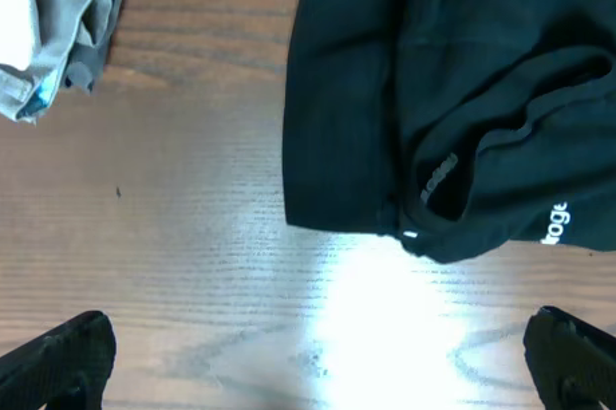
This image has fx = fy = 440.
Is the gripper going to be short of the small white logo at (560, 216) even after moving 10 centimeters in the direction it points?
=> yes
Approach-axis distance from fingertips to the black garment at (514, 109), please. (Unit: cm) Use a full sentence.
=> Depth-wise, along the approach, the black garment at (514, 109) lies in front of the fingers by 18.4 centimeters.
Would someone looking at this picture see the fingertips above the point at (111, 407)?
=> Yes.
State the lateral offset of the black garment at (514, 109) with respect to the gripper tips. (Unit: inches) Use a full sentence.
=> Seen from the wrist camera, the black garment at (514, 109) is offset from the fingertips by 4.7 inches right.
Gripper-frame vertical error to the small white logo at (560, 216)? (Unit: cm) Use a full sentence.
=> The gripper's vertical error to the small white logo at (560, 216), expressed in its own frame, is 7.5 centimeters down.
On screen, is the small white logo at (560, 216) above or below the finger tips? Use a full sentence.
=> In the image, the small white logo at (560, 216) is above the finger tips.
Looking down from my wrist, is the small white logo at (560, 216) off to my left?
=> no
